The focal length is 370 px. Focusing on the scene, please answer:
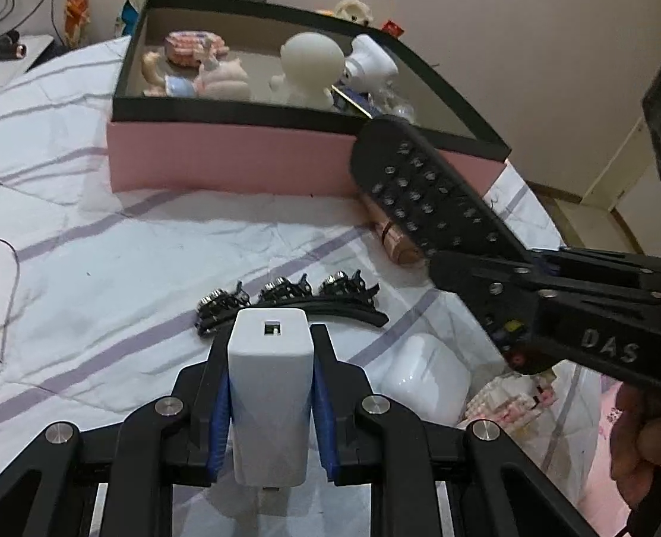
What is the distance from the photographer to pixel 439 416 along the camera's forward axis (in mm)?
155

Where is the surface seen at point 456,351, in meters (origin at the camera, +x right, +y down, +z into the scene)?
(0.072, 0.047, 0.196)

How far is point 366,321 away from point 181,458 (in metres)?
0.133

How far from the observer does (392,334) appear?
0.188 meters

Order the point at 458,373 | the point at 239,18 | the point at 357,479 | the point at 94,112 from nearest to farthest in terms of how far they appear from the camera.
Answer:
the point at 357,479
the point at 458,373
the point at 94,112
the point at 239,18

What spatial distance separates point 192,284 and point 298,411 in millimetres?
92

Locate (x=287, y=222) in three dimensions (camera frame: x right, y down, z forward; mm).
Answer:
(-25, -26, 207)

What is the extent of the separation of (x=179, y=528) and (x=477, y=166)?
0.287m

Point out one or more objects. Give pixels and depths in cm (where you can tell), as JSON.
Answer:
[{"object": "hair clip", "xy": [294, 303]}, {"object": "pink box", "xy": [217, 160], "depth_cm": 18.4}, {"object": "white charger", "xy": [271, 386], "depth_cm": 9.1}]

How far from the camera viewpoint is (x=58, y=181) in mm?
159

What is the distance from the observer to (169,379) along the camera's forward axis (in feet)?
0.427

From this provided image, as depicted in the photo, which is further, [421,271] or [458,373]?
[421,271]

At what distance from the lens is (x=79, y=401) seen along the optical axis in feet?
0.356

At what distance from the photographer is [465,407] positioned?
171 mm

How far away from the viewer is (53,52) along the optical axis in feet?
2.334

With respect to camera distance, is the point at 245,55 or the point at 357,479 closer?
the point at 357,479

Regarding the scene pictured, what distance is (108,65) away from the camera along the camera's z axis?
0.243m
